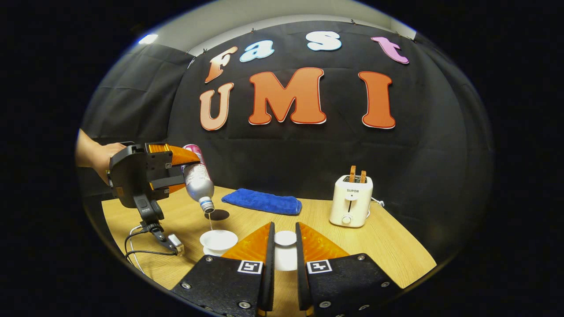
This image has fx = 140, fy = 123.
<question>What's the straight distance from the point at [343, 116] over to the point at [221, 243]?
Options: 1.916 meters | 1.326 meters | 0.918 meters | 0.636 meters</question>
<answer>0.636 meters</answer>
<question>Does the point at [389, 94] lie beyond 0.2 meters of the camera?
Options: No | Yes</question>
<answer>Yes</answer>
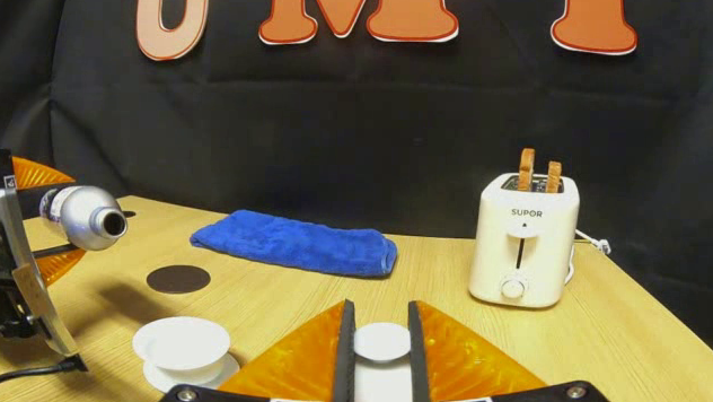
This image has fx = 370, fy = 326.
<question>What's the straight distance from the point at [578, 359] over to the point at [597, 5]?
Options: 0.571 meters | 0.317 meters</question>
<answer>0.571 meters</answer>
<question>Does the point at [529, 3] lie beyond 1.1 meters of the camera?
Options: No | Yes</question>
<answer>No</answer>
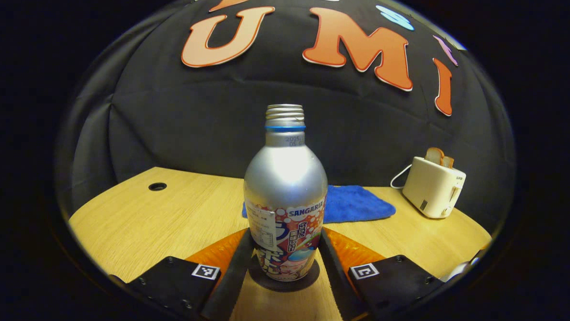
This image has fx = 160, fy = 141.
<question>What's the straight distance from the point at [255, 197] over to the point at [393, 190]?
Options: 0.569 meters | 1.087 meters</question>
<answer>0.569 meters</answer>
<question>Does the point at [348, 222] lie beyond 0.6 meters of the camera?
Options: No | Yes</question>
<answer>No</answer>
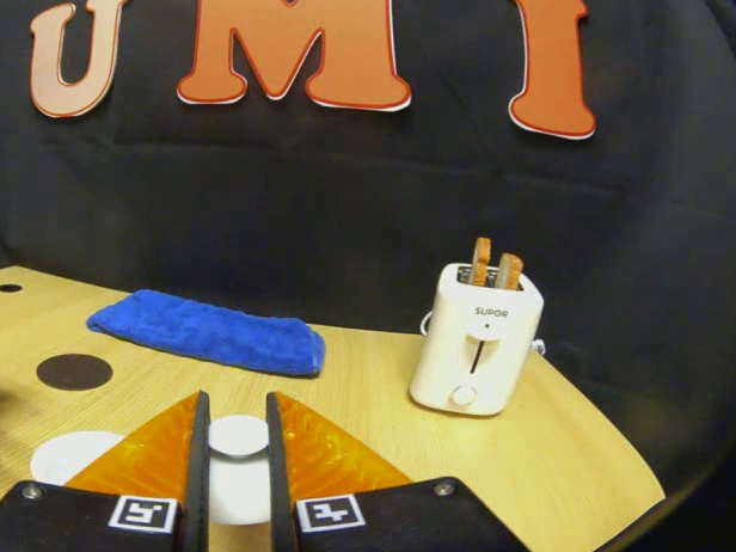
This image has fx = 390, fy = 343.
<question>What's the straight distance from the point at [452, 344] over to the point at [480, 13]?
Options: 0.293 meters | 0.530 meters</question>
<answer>0.530 meters</answer>
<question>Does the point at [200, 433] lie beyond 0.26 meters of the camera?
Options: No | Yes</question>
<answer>No</answer>
